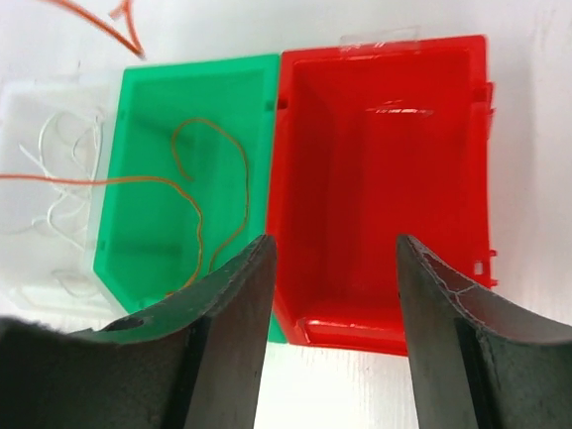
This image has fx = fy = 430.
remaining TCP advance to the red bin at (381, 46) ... 13.9 centimeters
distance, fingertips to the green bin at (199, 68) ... 18.6 centimeters
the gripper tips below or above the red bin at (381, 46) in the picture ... Below
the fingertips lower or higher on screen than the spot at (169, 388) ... Higher
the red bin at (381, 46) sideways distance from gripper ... Right 2.6 centimeters
